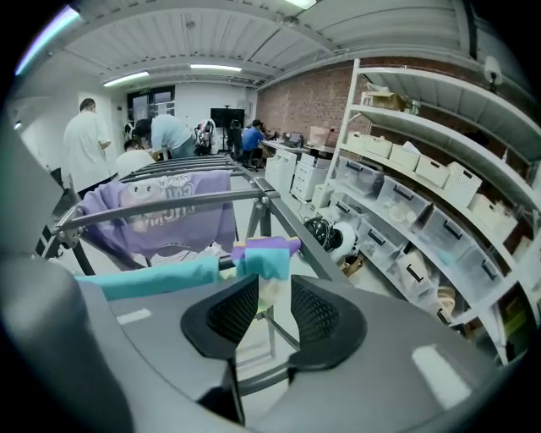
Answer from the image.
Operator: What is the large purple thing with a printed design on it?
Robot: A garment, likely a shirt
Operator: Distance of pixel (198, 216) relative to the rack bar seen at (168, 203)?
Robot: Somewhere around 5.4 inches.
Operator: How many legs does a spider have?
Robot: Eight
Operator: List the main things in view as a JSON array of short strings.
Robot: ["gripper", "drying rack", "purple garment", "teal cloth", "people", "shelving unit", "storage bins", "brick wall", "ceiling lights", "desk"]
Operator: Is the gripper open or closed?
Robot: Partly open
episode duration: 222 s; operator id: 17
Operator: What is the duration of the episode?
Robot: 222 s
